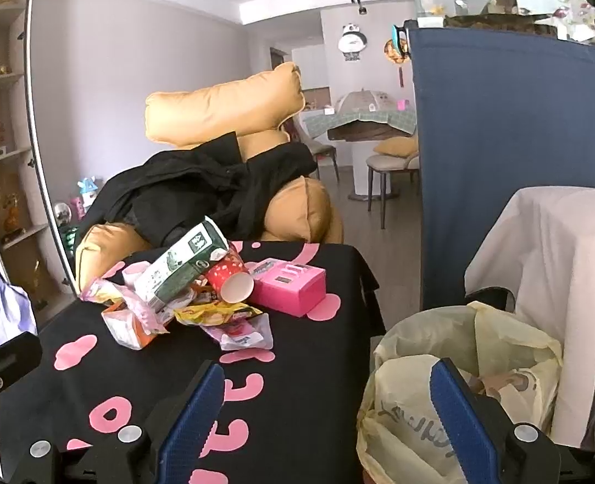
Tell me how far into the scene the spot at 90,51 sits, measured from the camera. Round it.
204 centimeters.
Compute the norm of the vector from the spot at 301,291 to the spot at 90,51. Round it.
283 centimeters.
Distance of the spot at 477,179 from the lens? Round it.
50 centimeters.
